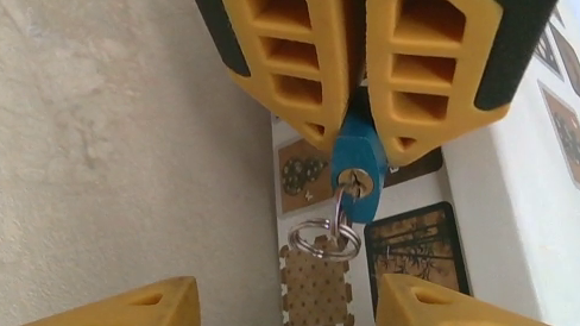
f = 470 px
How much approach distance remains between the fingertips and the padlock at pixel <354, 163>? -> 20 mm.
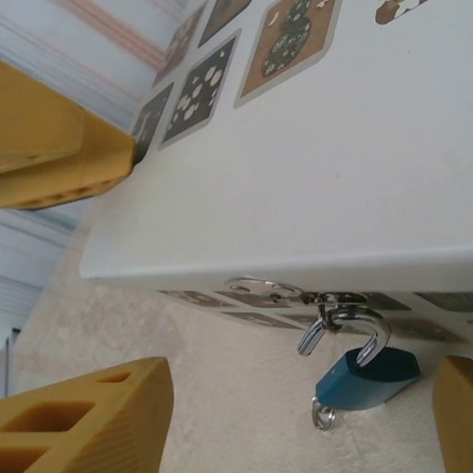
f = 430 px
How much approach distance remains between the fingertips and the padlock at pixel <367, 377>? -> 22 mm.
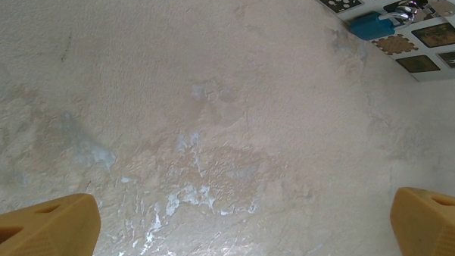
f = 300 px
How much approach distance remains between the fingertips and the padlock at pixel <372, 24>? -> 157 mm.
